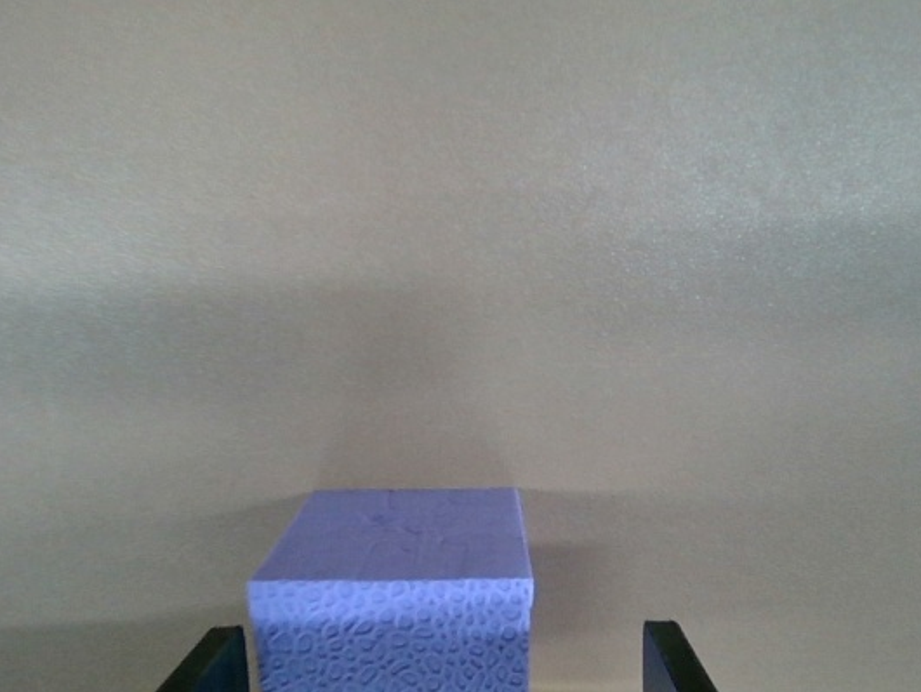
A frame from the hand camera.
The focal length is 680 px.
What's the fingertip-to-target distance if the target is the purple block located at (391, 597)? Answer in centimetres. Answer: 3.5cm.
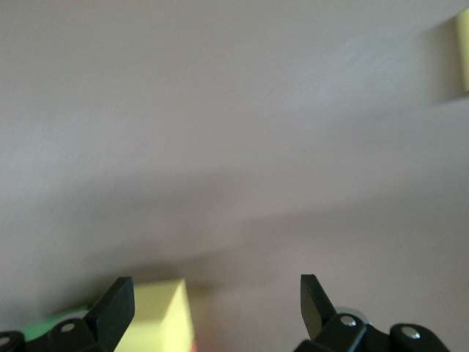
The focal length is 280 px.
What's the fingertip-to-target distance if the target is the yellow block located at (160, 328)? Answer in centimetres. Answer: 7.4cm.
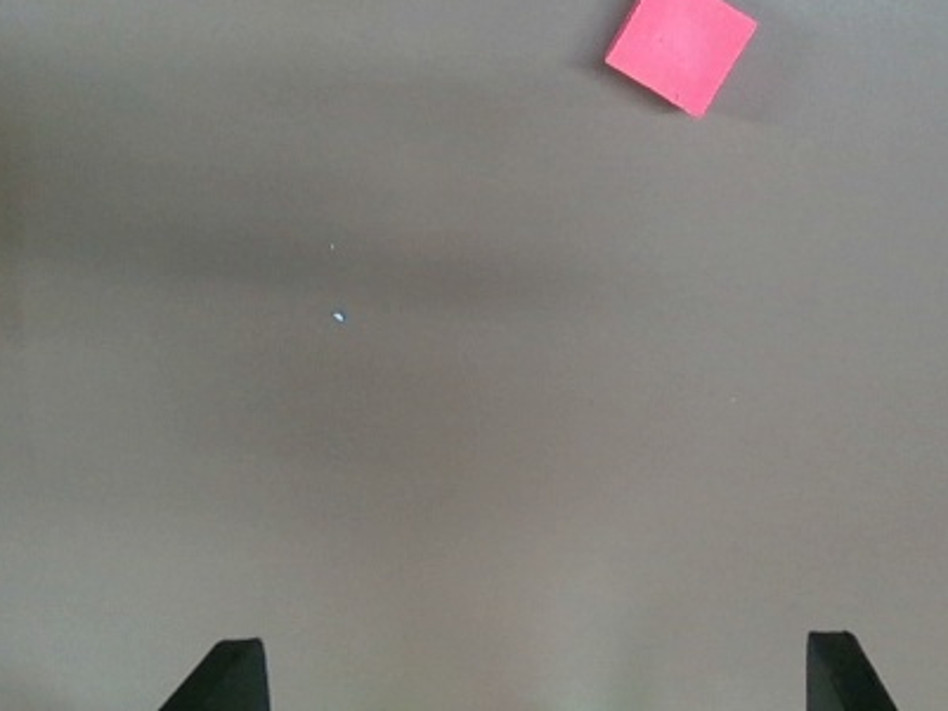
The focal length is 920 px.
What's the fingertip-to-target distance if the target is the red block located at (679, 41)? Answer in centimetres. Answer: 39.0cm.
